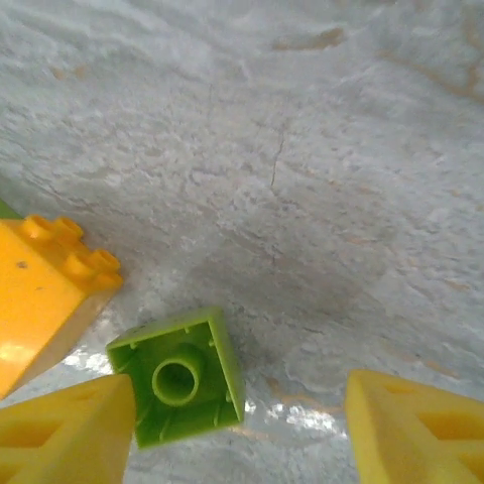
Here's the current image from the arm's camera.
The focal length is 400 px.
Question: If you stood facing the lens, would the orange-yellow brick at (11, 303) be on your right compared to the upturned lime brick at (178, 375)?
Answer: yes

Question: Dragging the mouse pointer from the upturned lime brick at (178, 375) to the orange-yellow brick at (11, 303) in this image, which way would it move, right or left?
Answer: left

